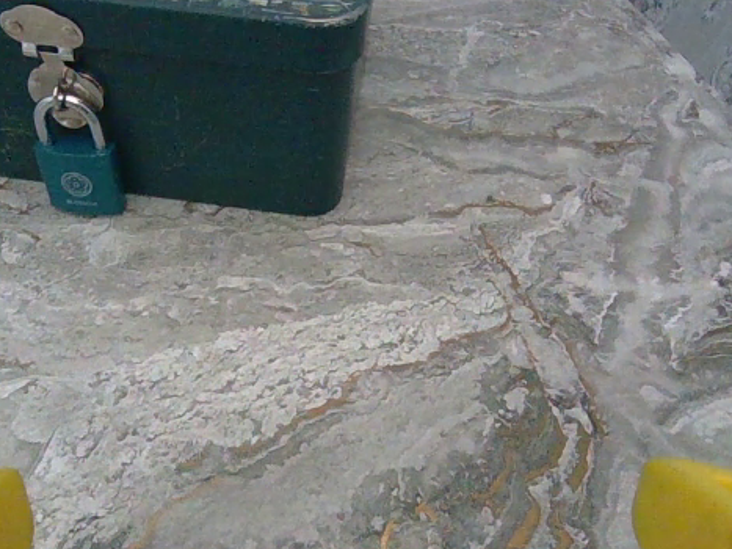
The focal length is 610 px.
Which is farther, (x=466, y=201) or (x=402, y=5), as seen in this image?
(x=402, y=5)

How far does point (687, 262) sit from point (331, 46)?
0.474 feet

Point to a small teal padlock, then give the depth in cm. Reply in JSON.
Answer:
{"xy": [77, 168], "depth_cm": 18.8}

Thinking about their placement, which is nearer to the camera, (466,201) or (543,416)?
(543,416)

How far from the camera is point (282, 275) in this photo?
19.7 centimetres

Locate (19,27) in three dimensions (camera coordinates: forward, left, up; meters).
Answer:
(0.158, 0.094, 0.067)

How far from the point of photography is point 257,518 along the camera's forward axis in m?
0.149

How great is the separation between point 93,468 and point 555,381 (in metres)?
0.130

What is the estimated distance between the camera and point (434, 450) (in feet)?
0.543

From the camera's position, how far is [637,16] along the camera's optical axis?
1.065 feet

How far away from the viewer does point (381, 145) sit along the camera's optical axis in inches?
9.48

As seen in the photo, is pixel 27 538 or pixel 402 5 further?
pixel 402 5

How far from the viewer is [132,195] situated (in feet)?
0.693

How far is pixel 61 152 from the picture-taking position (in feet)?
0.603

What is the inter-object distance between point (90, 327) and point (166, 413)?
0.125 ft

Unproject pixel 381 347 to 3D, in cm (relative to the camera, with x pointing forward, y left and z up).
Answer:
(18.4, -0.4, -2.2)

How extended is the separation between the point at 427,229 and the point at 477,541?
4.05 inches

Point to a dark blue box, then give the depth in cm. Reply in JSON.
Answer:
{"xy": [217, 74], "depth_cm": 16.8}

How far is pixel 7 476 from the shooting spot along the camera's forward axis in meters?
0.087
